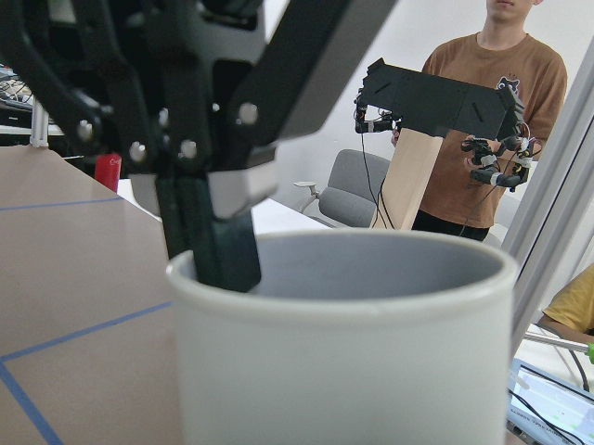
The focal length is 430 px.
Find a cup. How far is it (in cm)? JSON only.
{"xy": [343, 352], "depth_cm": 8.1}
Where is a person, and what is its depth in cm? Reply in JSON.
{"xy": [473, 57], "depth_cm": 155.9}
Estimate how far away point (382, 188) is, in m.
1.26
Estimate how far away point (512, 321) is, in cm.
50.1
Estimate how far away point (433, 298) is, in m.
0.09
